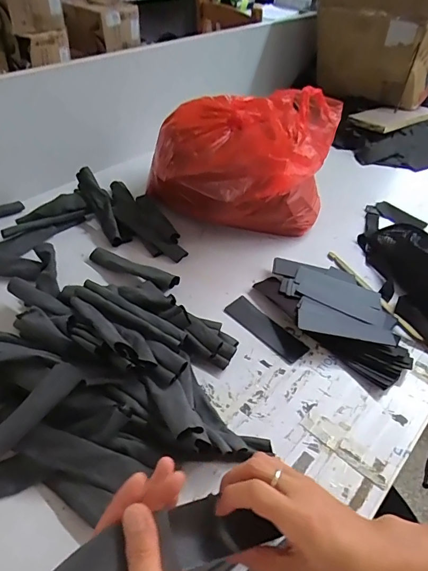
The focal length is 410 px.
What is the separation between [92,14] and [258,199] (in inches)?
78.54

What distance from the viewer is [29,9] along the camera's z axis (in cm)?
174.9

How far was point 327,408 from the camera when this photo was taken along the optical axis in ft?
1.91

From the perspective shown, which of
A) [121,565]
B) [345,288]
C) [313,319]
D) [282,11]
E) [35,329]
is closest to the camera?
[121,565]

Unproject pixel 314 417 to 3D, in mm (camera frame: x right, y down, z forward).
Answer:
(141, 184, 570)

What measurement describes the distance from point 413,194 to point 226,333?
76.1cm

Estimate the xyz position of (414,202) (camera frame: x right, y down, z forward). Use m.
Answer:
(0.541, -0.224, 1.099)

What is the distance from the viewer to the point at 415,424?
570 mm

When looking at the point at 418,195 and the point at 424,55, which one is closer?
the point at 418,195

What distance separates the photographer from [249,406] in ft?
1.89

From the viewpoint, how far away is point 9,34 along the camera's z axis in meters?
1.82

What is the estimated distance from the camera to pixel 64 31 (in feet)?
6.40

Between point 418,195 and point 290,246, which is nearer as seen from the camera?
point 290,246

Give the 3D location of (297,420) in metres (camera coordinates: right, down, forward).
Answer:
(0.115, 0.187, 0.564)

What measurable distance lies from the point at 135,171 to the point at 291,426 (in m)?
0.66

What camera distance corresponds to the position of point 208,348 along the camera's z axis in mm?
583

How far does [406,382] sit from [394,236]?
34.4 centimetres

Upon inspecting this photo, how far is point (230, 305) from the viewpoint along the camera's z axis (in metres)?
0.71

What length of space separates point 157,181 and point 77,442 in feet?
1.74

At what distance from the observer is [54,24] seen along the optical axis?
6.226 ft

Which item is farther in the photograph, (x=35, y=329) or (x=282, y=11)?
(x=282, y=11)

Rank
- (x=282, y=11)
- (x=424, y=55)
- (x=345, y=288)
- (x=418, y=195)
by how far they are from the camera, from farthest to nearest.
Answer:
(x=282, y=11)
(x=424, y=55)
(x=418, y=195)
(x=345, y=288)

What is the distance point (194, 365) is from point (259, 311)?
15.8cm
